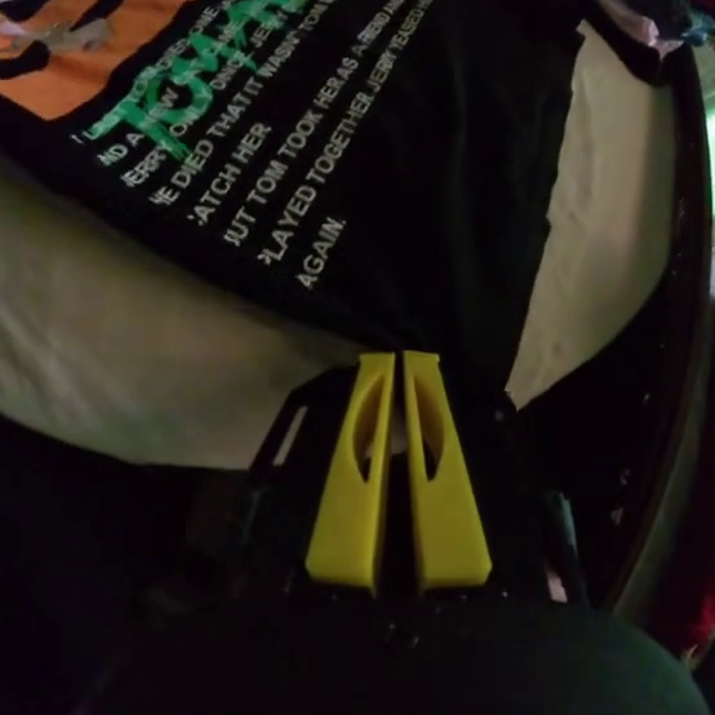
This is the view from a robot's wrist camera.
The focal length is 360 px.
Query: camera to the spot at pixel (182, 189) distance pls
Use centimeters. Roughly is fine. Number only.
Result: 20
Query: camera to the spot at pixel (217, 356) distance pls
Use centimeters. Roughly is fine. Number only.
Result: 20
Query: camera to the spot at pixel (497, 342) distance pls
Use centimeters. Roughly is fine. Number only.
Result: 23
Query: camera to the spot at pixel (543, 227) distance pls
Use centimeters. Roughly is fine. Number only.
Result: 25
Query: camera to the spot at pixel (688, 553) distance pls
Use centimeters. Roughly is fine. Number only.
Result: 19
